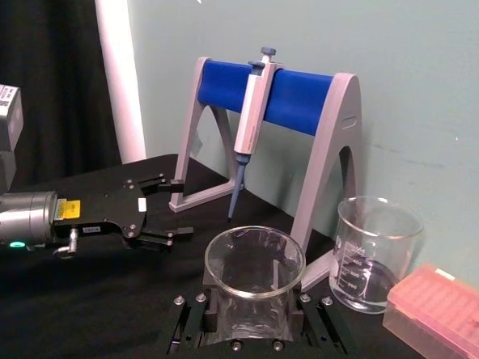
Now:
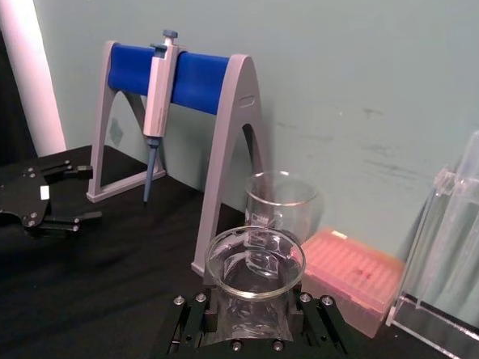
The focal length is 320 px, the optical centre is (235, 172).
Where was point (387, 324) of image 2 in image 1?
out of view
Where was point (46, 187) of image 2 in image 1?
[143, 200]
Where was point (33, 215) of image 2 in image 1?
[132, 226]
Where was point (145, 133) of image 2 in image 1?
[236, 149]
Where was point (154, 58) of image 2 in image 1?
[250, 75]
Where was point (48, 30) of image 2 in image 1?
[141, 46]
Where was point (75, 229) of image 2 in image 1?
[169, 243]
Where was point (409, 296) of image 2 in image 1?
out of view
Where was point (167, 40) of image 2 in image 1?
[264, 58]
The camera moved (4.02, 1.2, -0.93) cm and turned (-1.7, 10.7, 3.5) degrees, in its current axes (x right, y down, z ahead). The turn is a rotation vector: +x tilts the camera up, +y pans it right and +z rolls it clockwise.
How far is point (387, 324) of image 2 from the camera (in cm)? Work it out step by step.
In image 1: out of view, so can't triangulate
Depth: about 35.8 cm
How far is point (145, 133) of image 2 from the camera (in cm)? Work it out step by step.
In image 1: (236, 149)
Lens distortion: small
Without the rotation = (236, 149) rotated by (1.7, -10.7, -3.5) degrees = (174, 141)
Disparity in x = 174 - 145 = 29 px
Pixels from centre = 174 - 235 = -61 px
Depth = (focal length * move right - pixels from centre * move ahead) / disparity = (320 * 4.02 - (-61) * (-0.93)) / 29 = (1286.4 - 56.73) / 29 = 1229.67 / 29 = 42.4 cm
